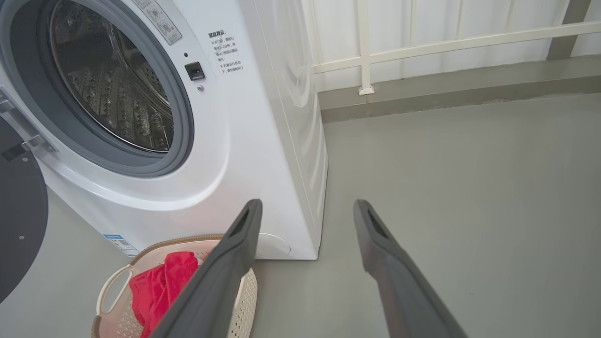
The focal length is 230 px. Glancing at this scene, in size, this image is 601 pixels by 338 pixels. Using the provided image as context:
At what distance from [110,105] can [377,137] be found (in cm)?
92.3

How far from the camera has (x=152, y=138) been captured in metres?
0.688

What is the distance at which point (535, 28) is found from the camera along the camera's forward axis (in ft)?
3.080

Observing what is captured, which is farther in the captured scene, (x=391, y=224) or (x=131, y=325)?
(x=391, y=224)

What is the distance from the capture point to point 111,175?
486mm

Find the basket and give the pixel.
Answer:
(110, 287)

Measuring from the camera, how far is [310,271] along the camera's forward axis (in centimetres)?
56.4

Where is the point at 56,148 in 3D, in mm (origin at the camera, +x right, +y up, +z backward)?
(-507, 84, -455)

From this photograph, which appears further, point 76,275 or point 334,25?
point 334,25

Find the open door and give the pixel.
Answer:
[19, 225]

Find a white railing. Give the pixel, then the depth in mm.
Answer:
[422, 47], 1042 mm

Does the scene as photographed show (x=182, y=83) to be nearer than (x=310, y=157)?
Yes

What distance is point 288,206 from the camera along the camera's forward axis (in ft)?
1.443

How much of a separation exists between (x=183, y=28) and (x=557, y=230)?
0.809 m

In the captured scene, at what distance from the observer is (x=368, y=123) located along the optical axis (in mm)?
1072

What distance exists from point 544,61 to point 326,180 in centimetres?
122.1

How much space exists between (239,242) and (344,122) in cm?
114.4

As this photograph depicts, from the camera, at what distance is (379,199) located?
2.270 feet

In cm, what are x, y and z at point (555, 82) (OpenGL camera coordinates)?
(104.5, 43.9, -88.4)

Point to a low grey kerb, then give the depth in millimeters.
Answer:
[446, 94], 994 millimeters

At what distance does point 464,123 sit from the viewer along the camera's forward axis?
35.37 inches
